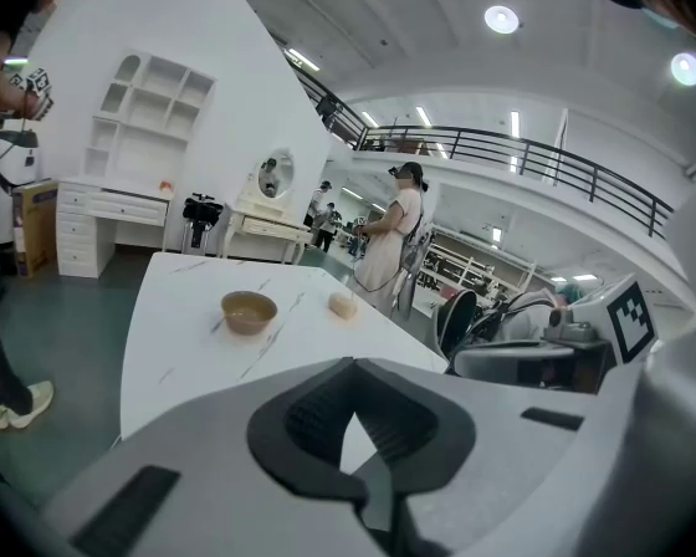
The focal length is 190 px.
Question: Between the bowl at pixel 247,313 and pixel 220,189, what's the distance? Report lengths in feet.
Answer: 6.7 feet

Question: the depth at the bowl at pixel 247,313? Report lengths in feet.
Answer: 1.3 feet

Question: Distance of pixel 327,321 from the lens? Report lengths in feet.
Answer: 1.7 feet

